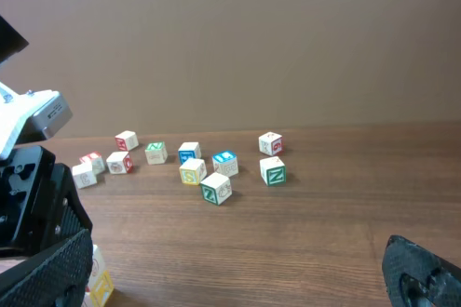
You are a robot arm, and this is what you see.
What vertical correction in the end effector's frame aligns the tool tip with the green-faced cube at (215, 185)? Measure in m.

0.158 down

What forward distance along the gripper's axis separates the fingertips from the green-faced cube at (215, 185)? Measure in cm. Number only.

27.7

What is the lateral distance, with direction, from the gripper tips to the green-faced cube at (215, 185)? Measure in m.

0.033 to the left

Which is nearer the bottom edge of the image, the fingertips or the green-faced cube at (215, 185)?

the fingertips

